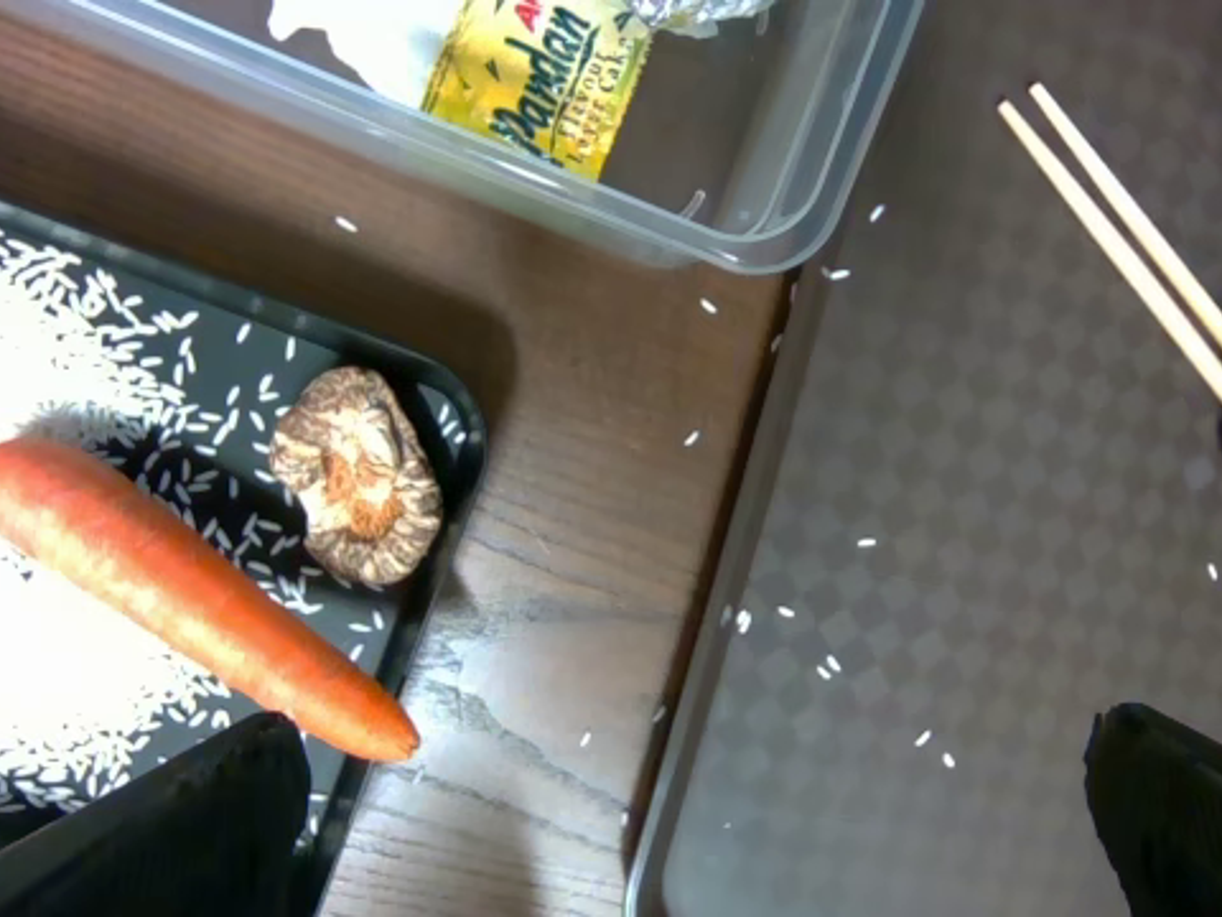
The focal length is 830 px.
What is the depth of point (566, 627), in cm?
27.5
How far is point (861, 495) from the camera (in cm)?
28.7
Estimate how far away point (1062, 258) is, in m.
0.292
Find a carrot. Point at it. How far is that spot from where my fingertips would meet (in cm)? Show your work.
Where the fingertips would meet: at (690, 753), depth ~ 9.5 cm
Carrot: at (72, 513), depth ~ 20.7 cm
Forward = object depth - fingertip depth = 20.7 - 9.5 = 11.2 cm
Right of the fingertips ~ -15.7 cm
Down from the fingertips ~ -2.0 cm
Distance = sqrt(forward**2 + right**2 + down**2) = sqrt(11.2**2 + (-15.7)**2 + (-2.0)**2) = 19.4 cm
